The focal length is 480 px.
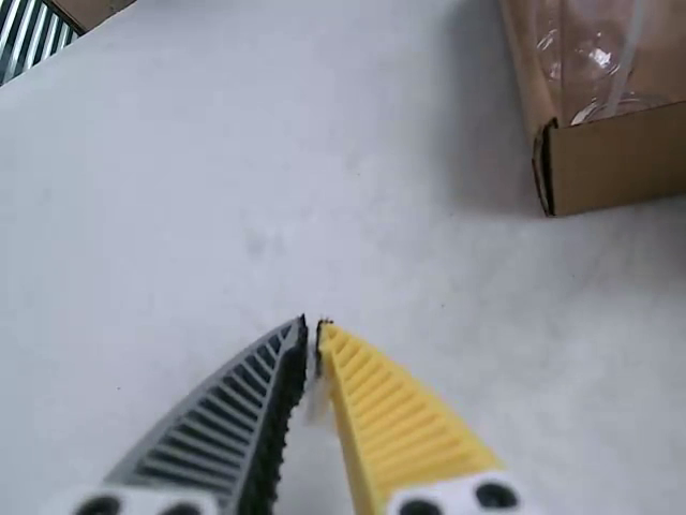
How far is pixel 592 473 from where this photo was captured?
138mm

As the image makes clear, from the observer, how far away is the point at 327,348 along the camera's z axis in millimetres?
127

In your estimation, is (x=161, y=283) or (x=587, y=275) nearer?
(x=587, y=275)

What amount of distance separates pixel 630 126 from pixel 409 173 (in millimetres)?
93

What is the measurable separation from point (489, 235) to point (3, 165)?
1.270ft

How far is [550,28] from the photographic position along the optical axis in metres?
0.198

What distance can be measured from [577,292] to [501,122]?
82 mm

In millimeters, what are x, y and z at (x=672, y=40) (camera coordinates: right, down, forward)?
(127, -85, 185)

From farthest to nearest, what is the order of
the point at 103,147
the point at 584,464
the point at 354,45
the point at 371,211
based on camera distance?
the point at 103,147, the point at 354,45, the point at 371,211, the point at 584,464

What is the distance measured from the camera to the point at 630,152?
0.143 meters

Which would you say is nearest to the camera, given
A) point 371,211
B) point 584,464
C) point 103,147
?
point 584,464

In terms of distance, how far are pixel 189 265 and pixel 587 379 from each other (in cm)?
18.2

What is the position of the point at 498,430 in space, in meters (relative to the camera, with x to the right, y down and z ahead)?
(0.049, 0.054, 0.152)

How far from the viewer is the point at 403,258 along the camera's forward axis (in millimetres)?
194

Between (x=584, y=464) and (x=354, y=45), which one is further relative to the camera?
(x=354, y=45)

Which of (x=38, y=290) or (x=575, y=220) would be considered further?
(x=38, y=290)

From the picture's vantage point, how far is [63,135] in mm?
362

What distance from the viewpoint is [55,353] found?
0.255 m

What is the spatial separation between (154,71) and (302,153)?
172mm

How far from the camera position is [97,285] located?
0.266m

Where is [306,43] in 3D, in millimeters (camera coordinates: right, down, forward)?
(-22, -128, 287)

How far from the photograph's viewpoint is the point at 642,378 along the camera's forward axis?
5.63 inches

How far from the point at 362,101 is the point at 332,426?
0.158m
